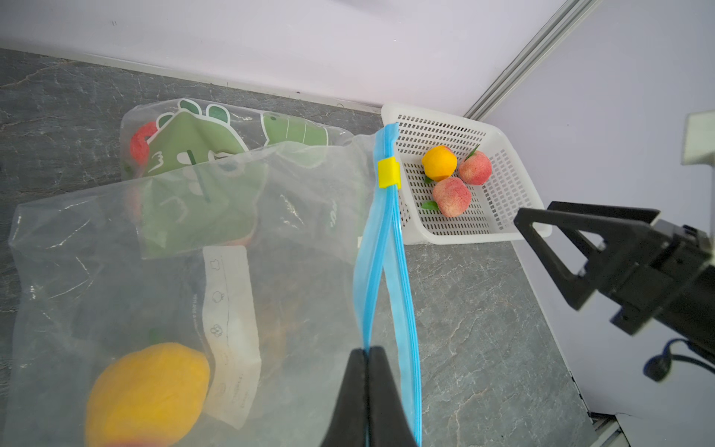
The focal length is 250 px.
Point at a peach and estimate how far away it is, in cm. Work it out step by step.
Position in the image: (450, 193)
Endpoints: (444, 179), (461, 213)
Apparent size = √((461 - 444)² + (213 - 179)²) = 38 px
Physical size ≈ 7.1 cm
Depth = focal length × physical size / apparent size = 250 × 7.1 / 38 = 46.7 cm
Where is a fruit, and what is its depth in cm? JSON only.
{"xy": [438, 160], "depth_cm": 52.3}
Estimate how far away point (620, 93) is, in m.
0.48
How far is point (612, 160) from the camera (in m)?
0.50
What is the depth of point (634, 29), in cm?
45.9
